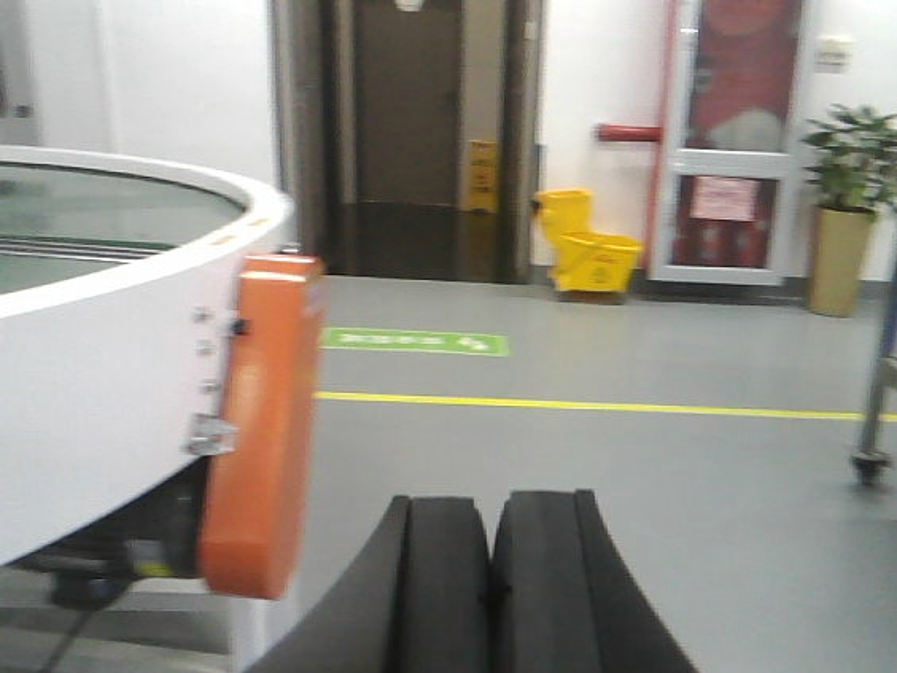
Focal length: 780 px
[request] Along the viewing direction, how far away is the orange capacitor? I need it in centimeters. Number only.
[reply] 94.2
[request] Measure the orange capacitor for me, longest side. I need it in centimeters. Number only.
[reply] 42.6
